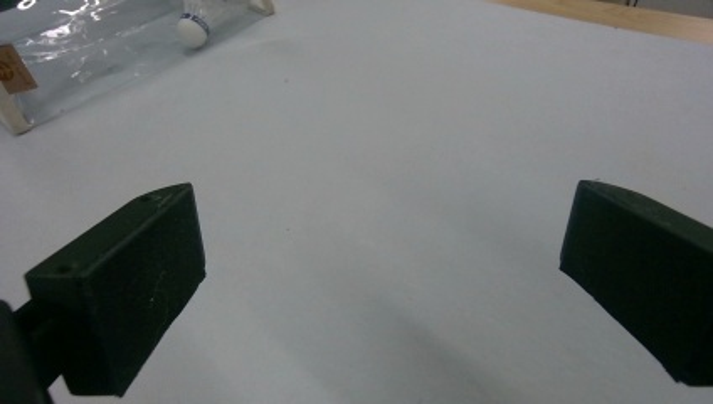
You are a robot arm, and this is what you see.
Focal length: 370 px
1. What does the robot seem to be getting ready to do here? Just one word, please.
Grasping
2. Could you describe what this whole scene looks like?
Two dark gripper jaws are held wide apart over a mostly bare, pale surface. At the upper left there is a shiny, clear plastic item with light wooden-looking pieces at its edges, and a small object with a white rounded end beside it. A strip of light wood runs along the top right.
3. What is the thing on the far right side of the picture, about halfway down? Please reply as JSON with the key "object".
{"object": "dark gripper jaw"}
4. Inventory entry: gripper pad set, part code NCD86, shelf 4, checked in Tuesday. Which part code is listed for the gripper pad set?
The part code listed for the gripper pad set is NCD86.
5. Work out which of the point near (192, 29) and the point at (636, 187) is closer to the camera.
The point at (636, 187).
